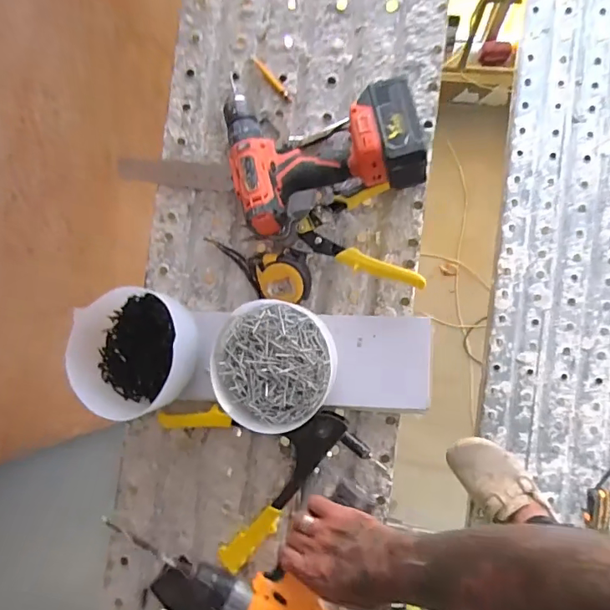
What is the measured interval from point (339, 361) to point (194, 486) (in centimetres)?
27.7

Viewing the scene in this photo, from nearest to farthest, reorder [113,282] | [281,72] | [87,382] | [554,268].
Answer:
[87,382] < [281,72] < [113,282] < [554,268]

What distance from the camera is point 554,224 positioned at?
1008 millimetres

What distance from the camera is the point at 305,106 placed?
65.8 centimetres

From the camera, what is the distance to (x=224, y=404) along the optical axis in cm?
56.4

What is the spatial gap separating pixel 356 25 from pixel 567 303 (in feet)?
2.317

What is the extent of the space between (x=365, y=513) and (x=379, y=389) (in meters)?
0.153

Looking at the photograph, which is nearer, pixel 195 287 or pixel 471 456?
pixel 195 287

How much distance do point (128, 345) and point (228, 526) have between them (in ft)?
0.916

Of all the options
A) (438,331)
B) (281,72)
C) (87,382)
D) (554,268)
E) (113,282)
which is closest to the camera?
(87,382)

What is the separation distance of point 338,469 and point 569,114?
35.52 inches

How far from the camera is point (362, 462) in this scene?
628mm

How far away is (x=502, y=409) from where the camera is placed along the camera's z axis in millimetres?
1012

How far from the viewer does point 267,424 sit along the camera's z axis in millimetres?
572

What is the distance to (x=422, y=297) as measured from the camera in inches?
88.95

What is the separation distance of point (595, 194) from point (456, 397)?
55.44 inches

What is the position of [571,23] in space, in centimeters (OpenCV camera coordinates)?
(57.2, -60.2, 101.8)

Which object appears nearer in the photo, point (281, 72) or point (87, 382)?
point (87, 382)

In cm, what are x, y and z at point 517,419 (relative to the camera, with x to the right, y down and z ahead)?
(45.0, 24.3, 100.5)

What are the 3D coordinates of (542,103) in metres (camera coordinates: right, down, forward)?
(0.512, -0.434, 1.023)

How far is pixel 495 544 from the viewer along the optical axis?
370mm

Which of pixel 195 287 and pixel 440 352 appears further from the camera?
pixel 440 352

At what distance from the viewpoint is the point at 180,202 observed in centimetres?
67.7
